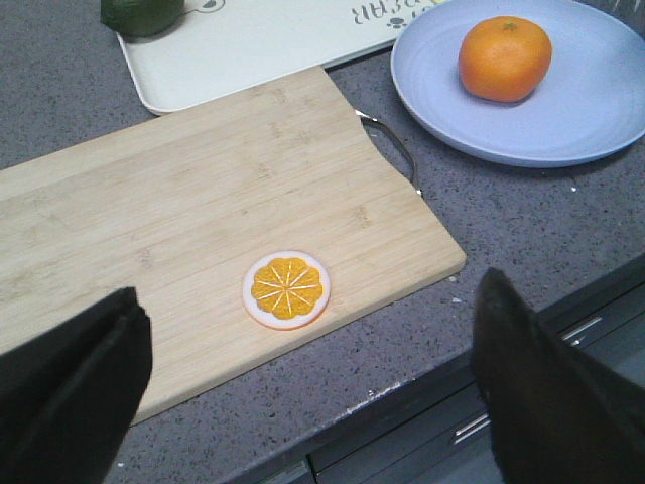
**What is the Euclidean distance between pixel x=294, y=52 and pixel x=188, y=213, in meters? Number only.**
0.221

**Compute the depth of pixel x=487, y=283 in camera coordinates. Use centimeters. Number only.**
10.4

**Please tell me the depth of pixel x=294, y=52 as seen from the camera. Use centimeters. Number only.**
50.2

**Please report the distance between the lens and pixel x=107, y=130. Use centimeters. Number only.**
45.1

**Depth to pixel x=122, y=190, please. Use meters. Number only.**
0.387

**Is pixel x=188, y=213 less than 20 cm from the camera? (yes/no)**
No

